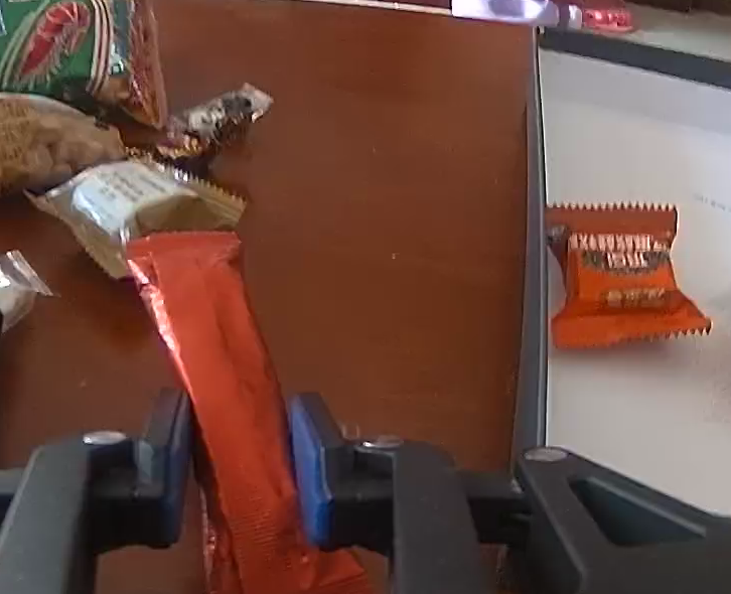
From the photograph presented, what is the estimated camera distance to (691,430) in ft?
0.736

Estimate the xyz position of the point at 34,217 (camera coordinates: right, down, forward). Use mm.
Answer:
(-140, -33, 295)

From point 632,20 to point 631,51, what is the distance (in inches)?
74.06

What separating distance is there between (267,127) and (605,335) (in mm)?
205

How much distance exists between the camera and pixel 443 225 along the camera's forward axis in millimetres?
310

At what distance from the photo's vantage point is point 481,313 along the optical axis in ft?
0.884

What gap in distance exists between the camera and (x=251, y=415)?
12.7 centimetres

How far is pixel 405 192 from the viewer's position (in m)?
0.326

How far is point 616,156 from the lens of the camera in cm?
36.3

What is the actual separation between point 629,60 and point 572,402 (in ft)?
0.782

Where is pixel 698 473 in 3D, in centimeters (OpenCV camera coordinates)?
(10.5, 5.6, 21.2)

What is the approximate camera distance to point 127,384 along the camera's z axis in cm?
23.1

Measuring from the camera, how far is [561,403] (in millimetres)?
233

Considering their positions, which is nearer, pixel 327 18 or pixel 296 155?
pixel 296 155

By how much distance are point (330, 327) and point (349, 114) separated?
16.1cm

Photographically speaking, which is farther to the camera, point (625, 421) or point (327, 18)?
point (327, 18)

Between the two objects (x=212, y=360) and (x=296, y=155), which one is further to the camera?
(x=296, y=155)

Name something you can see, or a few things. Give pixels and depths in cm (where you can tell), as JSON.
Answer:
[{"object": "grey box", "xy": [530, 252]}, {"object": "long orange bar wrapper", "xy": [211, 333], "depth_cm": 13.9}, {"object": "orange packet", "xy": [620, 276], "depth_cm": 25.0}]
